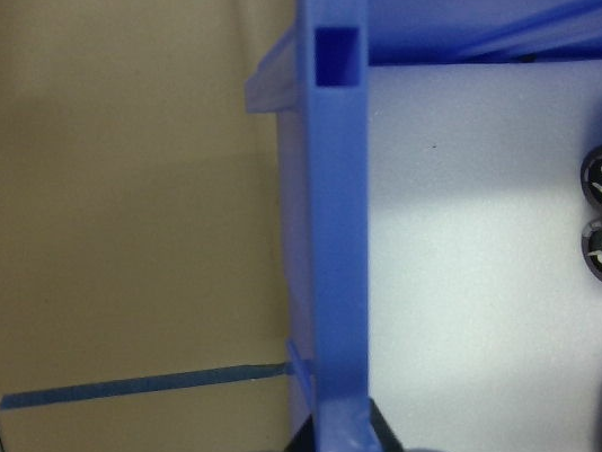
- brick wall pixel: brick wall not visible
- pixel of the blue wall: (336, 255)
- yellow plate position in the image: no yellow plate in view
